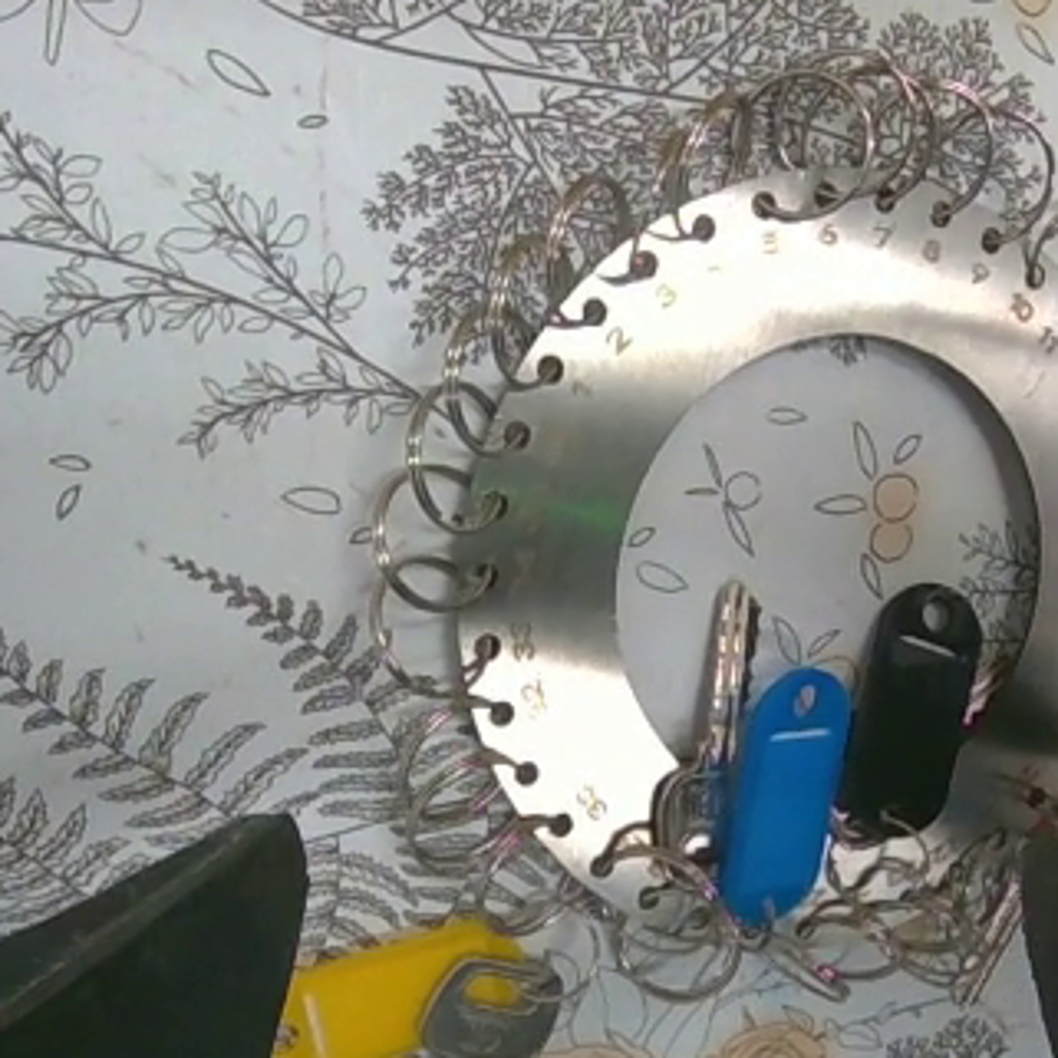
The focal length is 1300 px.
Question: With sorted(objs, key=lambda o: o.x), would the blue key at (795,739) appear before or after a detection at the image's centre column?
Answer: after

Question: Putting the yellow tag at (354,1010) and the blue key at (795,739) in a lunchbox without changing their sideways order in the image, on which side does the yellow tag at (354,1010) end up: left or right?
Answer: left

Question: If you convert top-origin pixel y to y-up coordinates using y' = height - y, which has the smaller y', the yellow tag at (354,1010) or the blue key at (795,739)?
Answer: the yellow tag

